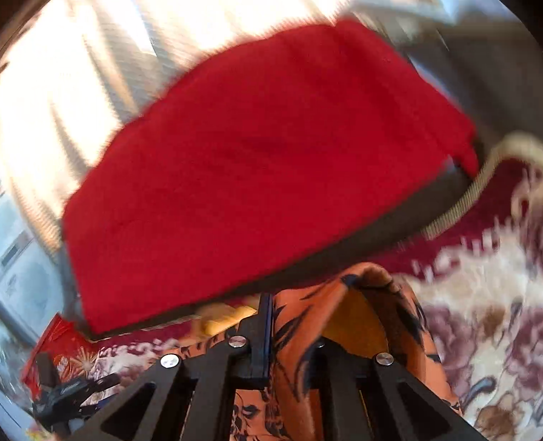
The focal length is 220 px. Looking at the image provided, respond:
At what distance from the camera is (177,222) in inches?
17.44

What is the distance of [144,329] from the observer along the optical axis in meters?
0.471

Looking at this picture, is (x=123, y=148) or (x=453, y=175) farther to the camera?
(x=123, y=148)

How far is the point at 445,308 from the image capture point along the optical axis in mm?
196

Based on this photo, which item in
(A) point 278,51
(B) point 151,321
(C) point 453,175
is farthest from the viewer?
(B) point 151,321

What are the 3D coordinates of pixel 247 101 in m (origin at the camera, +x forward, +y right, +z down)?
(0.391, -0.048, -0.236)

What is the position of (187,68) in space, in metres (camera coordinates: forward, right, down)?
(0.511, -0.251, -0.463)

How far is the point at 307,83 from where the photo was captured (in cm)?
35.7

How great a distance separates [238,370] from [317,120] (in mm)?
388

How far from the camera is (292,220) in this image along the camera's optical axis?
1.246ft

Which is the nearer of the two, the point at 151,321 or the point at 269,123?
the point at 269,123

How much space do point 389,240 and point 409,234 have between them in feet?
0.129

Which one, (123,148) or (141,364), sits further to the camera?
(123,148)

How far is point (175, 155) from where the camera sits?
1.451ft

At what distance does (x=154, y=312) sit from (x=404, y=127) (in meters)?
0.684

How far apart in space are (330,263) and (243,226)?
17.1 cm

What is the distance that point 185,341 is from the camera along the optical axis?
37.0 centimetres

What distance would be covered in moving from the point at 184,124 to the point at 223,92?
0.112m

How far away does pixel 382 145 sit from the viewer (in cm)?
33.5

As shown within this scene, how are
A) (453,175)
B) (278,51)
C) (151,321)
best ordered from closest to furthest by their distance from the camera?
(453,175) < (278,51) < (151,321)

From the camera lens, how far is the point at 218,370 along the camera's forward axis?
0.062 m

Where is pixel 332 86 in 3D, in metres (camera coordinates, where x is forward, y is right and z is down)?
(0.345, 0.111, -0.251)

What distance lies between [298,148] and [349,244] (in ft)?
0.615
